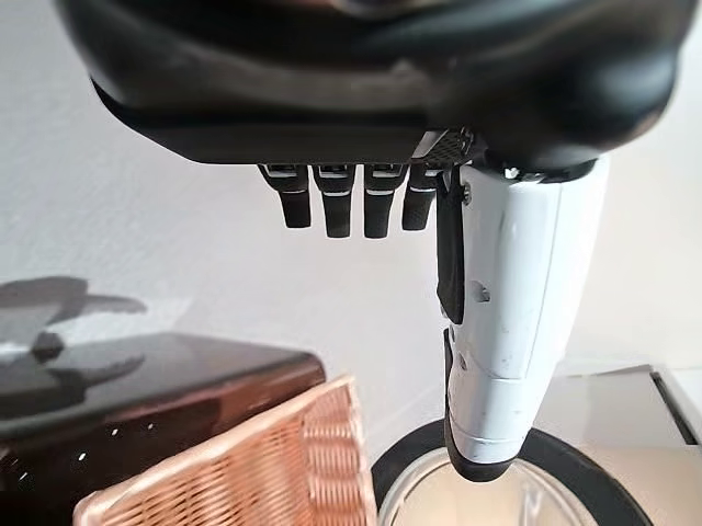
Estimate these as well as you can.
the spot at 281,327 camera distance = 51.5 centimetres
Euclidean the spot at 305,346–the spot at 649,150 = 102.1 centimetres
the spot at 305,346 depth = 54.1 centimetres
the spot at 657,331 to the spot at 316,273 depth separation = 33.1 centimetres
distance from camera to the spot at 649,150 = 93.1 centimetres
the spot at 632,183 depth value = 95.5 centimetres
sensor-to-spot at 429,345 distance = 82.3 centimetres
